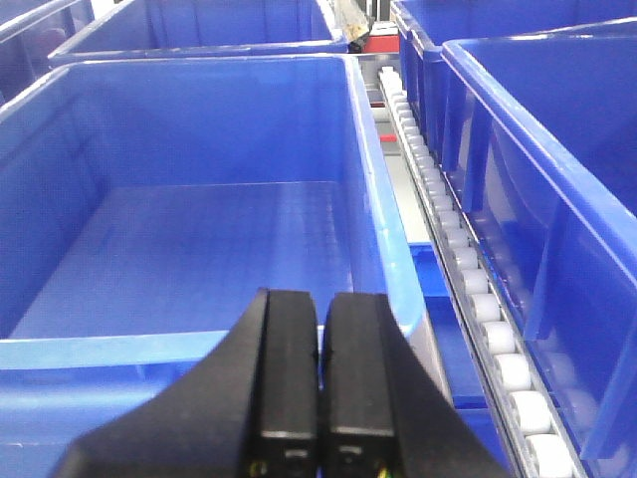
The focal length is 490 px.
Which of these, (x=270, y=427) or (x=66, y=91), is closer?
(x=270, y=427)

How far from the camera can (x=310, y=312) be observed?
11.1cm

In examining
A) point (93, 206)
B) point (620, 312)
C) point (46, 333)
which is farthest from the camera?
point (93, 206)

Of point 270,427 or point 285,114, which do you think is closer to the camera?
point 270,427

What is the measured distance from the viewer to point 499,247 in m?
0.465

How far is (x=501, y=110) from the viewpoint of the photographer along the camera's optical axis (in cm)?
39.9

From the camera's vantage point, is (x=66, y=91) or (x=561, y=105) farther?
(x=561, y=105)

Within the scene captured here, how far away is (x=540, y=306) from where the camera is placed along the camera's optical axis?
36.5cm

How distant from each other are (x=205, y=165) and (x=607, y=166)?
49.9 centimetres

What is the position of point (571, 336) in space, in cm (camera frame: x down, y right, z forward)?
(7.9, 17.5, 32.7)

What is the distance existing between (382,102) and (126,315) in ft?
2.154

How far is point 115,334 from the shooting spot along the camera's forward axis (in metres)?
0.417

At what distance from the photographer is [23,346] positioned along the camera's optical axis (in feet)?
0.653

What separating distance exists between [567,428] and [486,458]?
32.6 centimetres

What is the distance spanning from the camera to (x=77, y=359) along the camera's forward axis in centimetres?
19.2

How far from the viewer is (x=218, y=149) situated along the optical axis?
587mm

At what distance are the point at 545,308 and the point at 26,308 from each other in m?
0.429

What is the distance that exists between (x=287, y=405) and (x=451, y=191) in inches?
21.59

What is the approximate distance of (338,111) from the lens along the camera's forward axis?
56.3 centimetres

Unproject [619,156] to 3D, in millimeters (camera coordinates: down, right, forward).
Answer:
(-75, 396, 628)

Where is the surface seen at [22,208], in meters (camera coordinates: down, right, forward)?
(-0.007, -0.250, 0.436)

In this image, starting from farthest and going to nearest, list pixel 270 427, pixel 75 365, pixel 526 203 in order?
pixel 526 203, pixel 75 365, pixel 270 427

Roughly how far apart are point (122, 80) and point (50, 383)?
1.365 ft
